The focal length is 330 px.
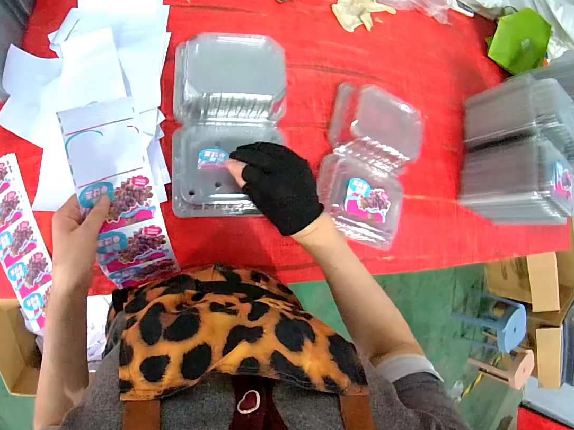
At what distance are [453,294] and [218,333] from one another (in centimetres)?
228.1

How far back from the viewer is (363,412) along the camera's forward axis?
0.659 feet

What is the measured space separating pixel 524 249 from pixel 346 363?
0.952 meters

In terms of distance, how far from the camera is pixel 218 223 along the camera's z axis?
0.556m

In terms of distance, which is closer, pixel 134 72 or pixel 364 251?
pixel 134 72

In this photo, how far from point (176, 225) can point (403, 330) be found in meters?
0.400

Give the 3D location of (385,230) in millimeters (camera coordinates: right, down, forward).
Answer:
(190, 26, 605)

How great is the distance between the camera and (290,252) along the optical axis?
0.586 m

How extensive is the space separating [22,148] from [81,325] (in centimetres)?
38.2

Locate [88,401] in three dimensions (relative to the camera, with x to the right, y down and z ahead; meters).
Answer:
(-0.146, 0.137, 0.178)

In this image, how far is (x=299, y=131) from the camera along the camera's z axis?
2.019 ft

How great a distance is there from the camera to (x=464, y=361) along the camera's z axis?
2186 mm

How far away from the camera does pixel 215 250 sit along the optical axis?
0.543 m

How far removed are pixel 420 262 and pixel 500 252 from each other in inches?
13.93

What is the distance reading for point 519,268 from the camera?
73.48 inches

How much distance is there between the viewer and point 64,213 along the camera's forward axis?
0.301m

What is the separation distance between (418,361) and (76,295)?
41.2 cm

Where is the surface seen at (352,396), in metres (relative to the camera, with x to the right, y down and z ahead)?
(0.053, 0.134, 0.213)

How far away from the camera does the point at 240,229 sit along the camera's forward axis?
565 mm
